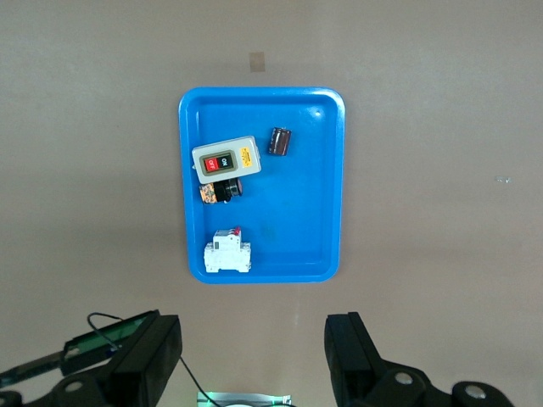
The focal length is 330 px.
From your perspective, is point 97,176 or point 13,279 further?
point 13,279

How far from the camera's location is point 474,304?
2.103ft

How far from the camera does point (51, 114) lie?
0.537 meters

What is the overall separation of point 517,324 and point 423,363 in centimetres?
20.2

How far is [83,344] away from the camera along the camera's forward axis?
0.404m

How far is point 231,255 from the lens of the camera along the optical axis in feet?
1.861

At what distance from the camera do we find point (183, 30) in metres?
0.512

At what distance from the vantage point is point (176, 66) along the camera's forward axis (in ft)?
1.721

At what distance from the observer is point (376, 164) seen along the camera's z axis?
0.570 metres

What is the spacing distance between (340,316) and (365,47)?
0.487 metres

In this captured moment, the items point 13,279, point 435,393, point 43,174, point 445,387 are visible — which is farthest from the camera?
point 445,387

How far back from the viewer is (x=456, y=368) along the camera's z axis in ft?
2.220

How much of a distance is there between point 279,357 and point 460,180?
18.94 inches

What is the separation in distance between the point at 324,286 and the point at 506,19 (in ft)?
1.760

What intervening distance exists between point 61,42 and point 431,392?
0.643 m

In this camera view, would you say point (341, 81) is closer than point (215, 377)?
Yes

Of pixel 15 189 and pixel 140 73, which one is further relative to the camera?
pixel 15 189

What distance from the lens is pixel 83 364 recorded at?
1.302 feet

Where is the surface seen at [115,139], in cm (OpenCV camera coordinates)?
(-26.6, -11.4, 54.9)

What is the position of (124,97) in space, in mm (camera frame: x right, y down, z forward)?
(-245, -179, 534)

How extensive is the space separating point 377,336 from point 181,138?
0.528 m

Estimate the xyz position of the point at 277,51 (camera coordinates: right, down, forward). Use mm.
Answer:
(6, -249, 523)

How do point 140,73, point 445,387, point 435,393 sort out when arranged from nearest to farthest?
point 435,393 → point 140,73 → point 445,387
